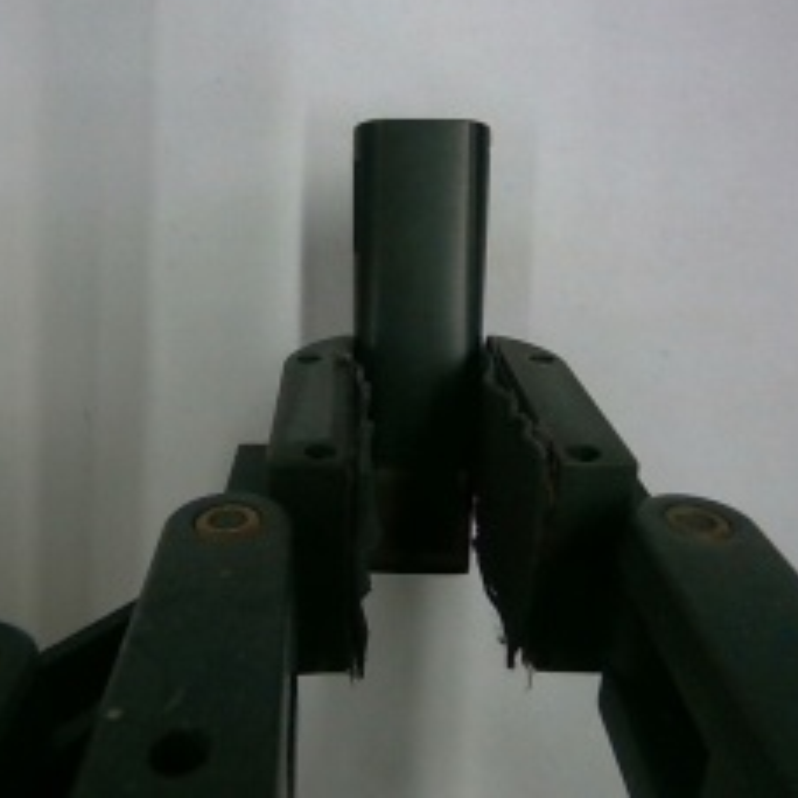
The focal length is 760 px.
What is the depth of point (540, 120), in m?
0.13
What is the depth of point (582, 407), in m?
0.08
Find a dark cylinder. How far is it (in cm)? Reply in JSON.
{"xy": [421, 159], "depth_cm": 8.8}
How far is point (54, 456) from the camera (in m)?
0.13
